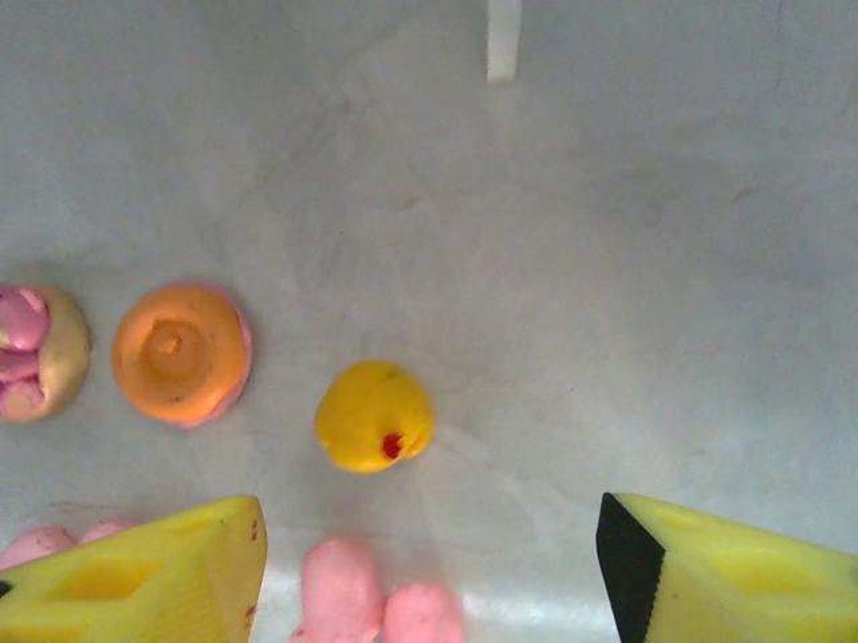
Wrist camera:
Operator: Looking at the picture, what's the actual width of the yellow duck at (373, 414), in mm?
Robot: 39 mm.
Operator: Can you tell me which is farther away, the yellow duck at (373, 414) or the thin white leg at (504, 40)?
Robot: The thin white leg.
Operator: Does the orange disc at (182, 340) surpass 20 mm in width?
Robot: Yes.
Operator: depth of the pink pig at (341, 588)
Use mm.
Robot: 199 mm.
